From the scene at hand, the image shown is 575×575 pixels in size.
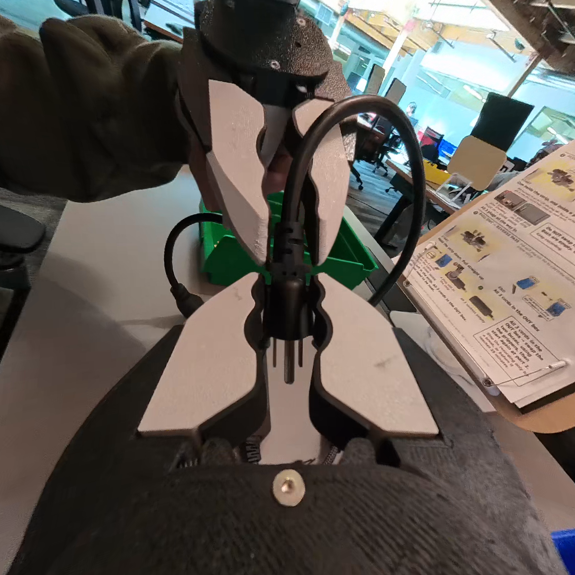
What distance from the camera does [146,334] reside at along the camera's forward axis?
34.0cm

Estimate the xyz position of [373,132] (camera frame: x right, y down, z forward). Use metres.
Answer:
(1.034, -1.845, 3.368)

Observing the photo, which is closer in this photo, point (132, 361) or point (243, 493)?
point (243, 493)

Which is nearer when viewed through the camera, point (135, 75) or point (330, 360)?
point (330, 360)

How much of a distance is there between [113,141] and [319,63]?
0.177 m

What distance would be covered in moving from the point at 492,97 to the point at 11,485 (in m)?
2.352

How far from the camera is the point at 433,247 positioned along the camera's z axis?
504 mm

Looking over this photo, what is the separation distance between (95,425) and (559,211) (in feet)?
1.927

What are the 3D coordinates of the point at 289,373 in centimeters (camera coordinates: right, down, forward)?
(0.1, 4.1, 13.0)

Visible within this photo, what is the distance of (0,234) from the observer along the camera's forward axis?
1.224 ft

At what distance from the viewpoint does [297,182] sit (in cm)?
12.6

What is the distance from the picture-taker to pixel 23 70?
8.21 inches

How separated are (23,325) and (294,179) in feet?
1.109

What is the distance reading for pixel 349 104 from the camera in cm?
12.8

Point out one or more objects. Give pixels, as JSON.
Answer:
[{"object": "green bin", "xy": [347, 260]}]

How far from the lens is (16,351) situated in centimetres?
27.3

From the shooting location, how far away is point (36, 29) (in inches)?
136.00

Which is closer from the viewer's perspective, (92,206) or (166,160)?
(166,160)
